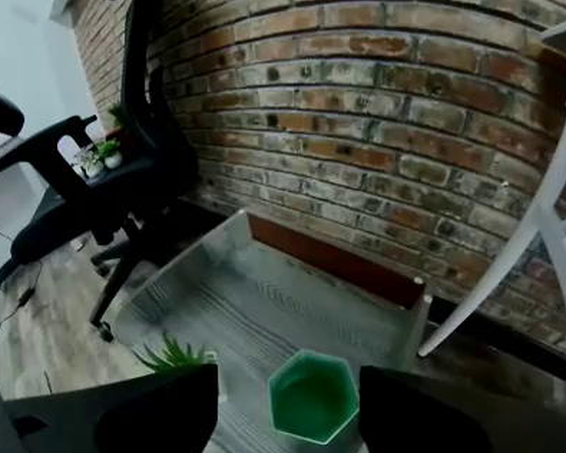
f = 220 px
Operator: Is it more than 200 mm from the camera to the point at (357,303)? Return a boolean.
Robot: True
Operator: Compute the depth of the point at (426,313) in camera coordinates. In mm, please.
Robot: 199 mm or so.
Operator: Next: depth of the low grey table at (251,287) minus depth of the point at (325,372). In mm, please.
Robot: 170 mm more distance.
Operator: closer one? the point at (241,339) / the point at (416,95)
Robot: That would be the point at (241,339).
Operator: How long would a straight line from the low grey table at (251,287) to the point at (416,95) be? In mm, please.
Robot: Around 454 mm, point to point.
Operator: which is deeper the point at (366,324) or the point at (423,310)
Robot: The point at (366,324).
